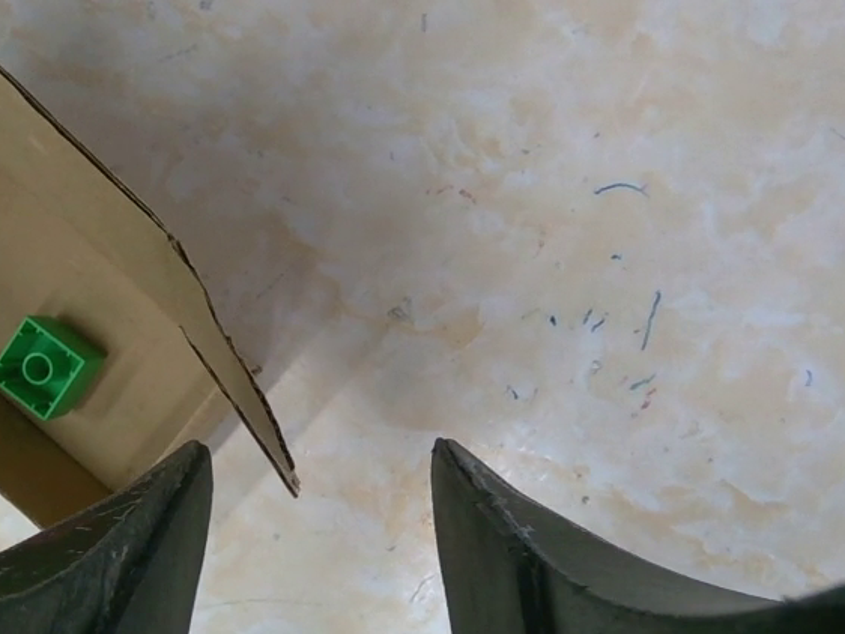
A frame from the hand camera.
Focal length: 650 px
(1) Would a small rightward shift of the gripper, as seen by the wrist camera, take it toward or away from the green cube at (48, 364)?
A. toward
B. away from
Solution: B
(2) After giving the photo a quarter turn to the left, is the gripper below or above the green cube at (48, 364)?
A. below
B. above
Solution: B
